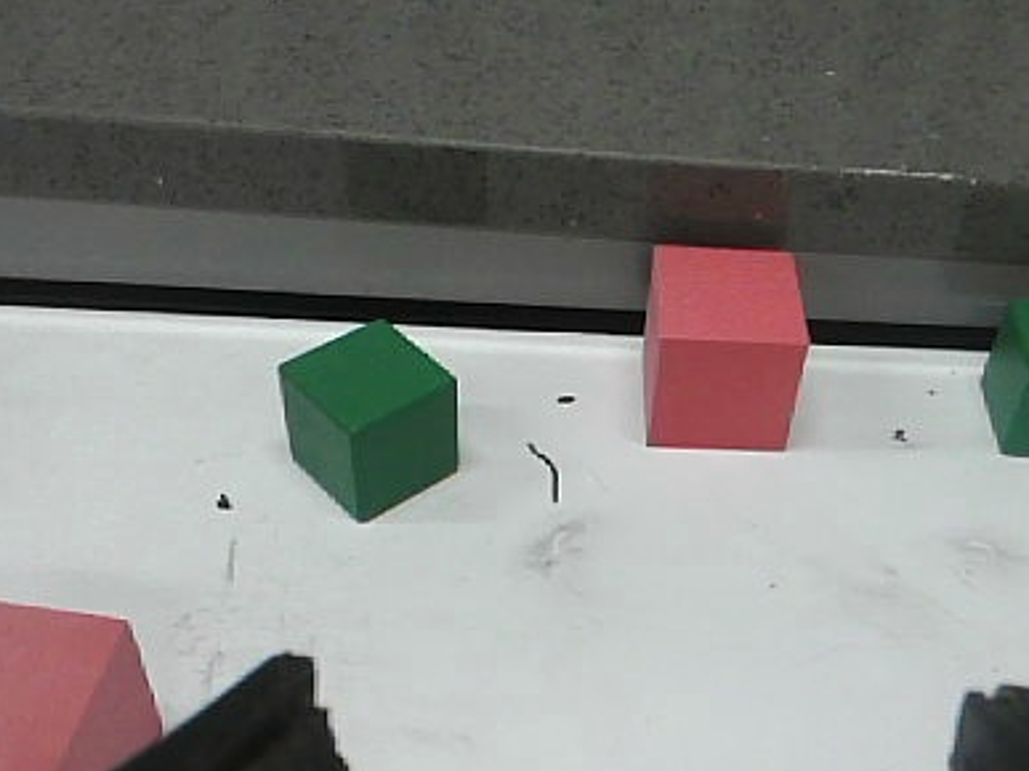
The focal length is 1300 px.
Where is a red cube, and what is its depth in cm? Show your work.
Position in the image: (724, 325)
Endpoints: (720, 449), (731, 250)
Size in the image = sqrt((731 - 720)**2 + (449 - 250)**2) = 199 px
Physical size ~ 8.3 cm
Depth = focal length * physical size / size in the image = 1300 * 8.3 / 199 = 54.2 cm
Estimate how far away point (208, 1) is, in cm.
57.8
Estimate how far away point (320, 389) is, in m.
0.48
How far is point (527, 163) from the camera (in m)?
0.53
